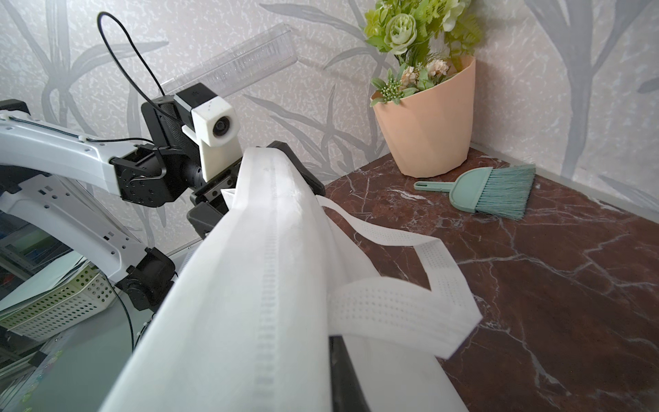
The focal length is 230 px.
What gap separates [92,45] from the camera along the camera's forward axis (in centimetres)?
53.9

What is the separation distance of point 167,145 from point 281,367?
31.6 cm

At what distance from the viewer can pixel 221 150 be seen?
0.785 feet

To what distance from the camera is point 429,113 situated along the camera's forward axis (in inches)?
16.66

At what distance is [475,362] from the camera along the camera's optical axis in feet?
0.818

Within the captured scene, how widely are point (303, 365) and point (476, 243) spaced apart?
0.376 meters

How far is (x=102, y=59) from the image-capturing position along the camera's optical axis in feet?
1.816

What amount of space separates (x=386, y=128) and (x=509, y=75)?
0.748ft

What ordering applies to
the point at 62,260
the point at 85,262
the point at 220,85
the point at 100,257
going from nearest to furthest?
the point at 100,257 < the point at 220,85 < the point at 85,262 < the point at 62,260

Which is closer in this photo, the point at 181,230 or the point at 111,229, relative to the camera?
the point at 111,229

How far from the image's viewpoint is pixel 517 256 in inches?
12.34

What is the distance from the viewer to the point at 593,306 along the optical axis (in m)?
0.244

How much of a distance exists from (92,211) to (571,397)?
670mm

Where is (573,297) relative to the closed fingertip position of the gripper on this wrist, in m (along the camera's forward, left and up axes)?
(0.161, -0.278, -0.042)

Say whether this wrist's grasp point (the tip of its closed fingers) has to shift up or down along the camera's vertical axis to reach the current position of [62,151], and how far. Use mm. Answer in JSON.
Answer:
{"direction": "up", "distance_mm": 117}

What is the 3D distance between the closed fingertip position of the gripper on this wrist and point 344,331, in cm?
1.5

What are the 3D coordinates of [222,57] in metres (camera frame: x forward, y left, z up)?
(0.586, 0.252, 0.353)

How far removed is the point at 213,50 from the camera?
0.579 meters

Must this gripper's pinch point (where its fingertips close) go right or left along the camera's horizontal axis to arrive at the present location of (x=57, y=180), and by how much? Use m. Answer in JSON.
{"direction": "left", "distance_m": 0.429}

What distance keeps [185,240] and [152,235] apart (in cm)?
10.0

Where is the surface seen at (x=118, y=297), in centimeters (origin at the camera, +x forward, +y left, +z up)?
(64.7, 56.9, -23.4)

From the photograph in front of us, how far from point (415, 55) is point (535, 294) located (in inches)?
17.14

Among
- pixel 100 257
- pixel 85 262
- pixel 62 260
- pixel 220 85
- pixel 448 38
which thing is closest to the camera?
pixel 100 257

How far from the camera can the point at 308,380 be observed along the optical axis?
6.0cm

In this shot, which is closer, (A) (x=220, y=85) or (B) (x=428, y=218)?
(B) (x=428, y=218)

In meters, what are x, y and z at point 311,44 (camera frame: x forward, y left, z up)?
(0.604, 0.028, 0.398)

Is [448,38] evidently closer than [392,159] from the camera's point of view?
Yes
